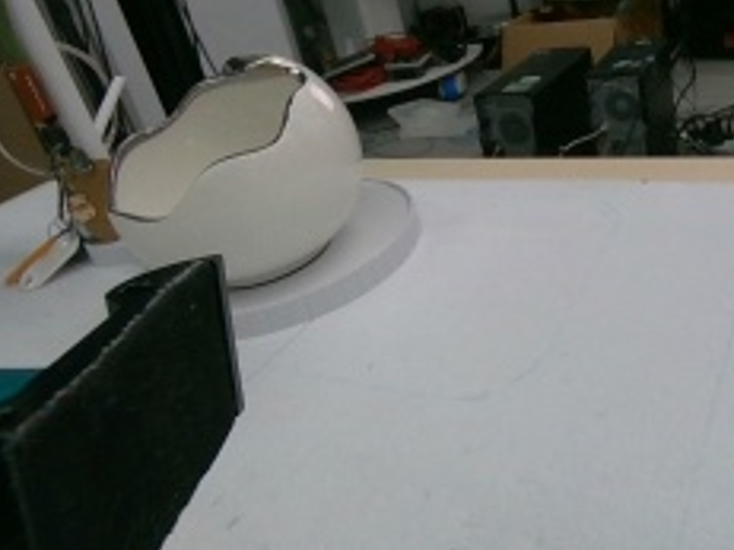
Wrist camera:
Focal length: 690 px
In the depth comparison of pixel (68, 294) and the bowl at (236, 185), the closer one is the bowl at (236, 185).
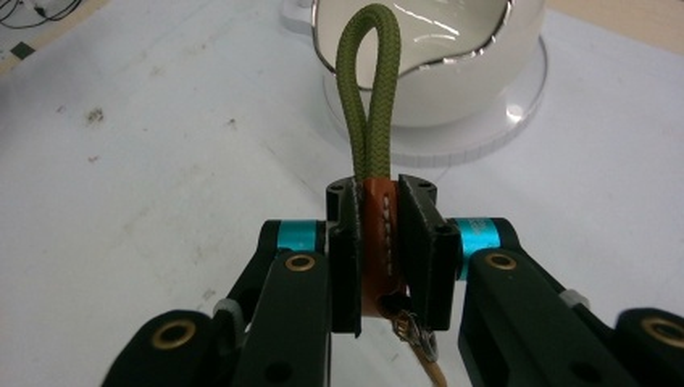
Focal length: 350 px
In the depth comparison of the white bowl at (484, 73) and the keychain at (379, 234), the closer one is the keychain.
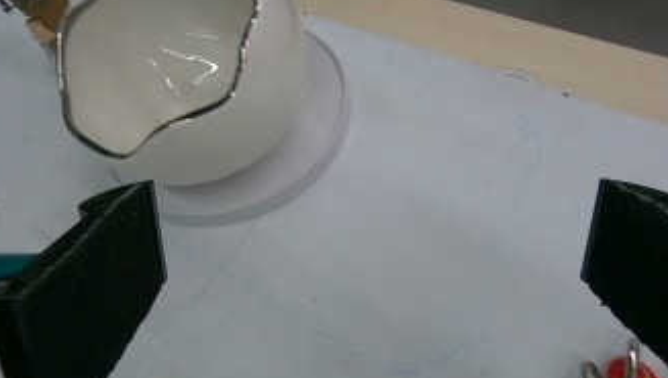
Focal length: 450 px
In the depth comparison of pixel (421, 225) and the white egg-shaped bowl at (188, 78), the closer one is pixel (421, 225).
